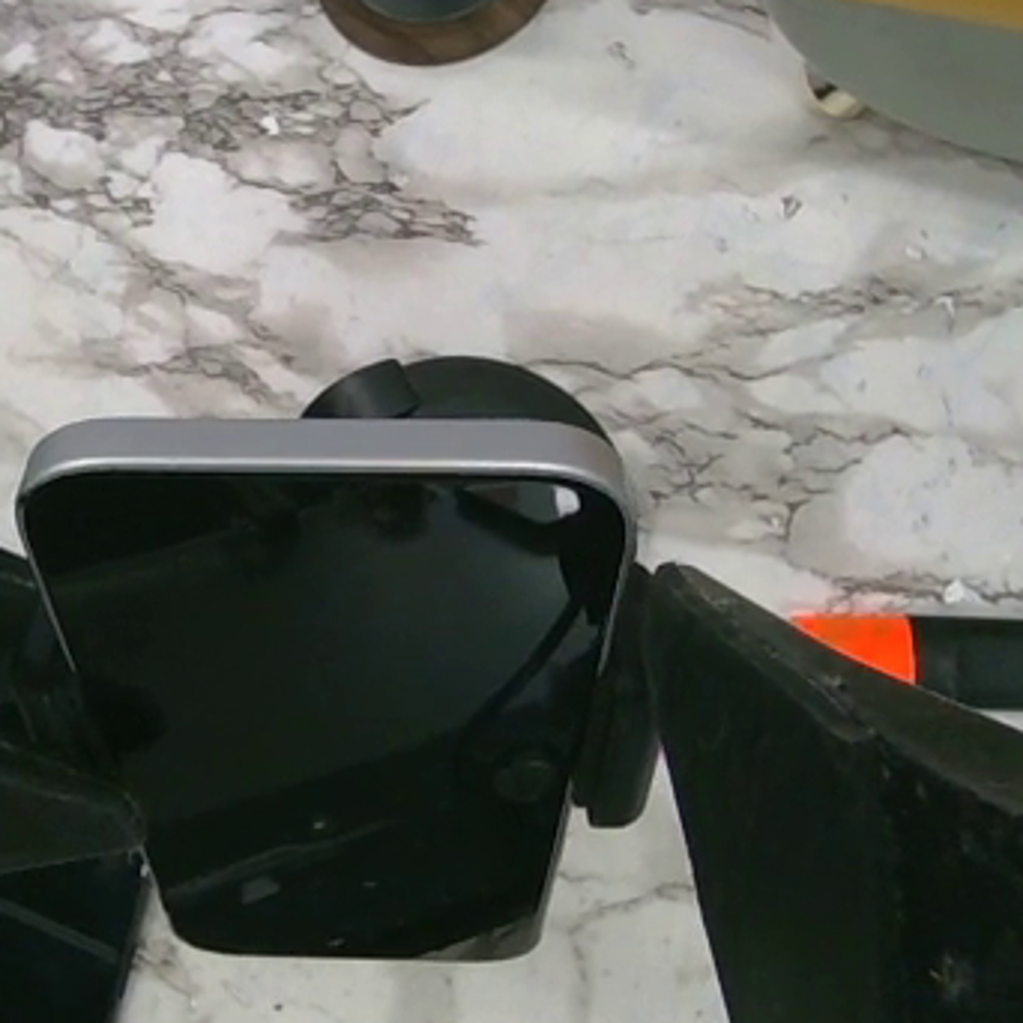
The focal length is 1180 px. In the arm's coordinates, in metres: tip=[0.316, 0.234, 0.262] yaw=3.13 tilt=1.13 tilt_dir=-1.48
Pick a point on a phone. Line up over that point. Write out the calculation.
Phone: at (324, 704)
Where the gripper would land: (301, 596)
Error right in the picture ≈ 0.000 m
Error up in the picture ≈ -0.013 m
Picture right, in the arm's axes = (cos(yaw), sin(yaw)) = (cos(3.13), sin(3.13)) = (-1.000, 0.012)
Picture up, in the arm's axes = (-sin(yaw), cos(yaw)) = (-0.012, -1.000)
Move = error right * picture right + error up * picture up = 0.000 * (-1.000, 0.012) + (-0.013) * (-0.012, -1.000) = (0.000, 0.013) m
Goal = tip + move = (0.316, 0.234) + (0.000, 0.013) = (0.316, 0.247) m
Distance to move = sqrt(0.000^2 + 0.013^2) = 0.013 m
Lined up to begin with (within 0.02 m)? 0.013 < 0.02, so yes
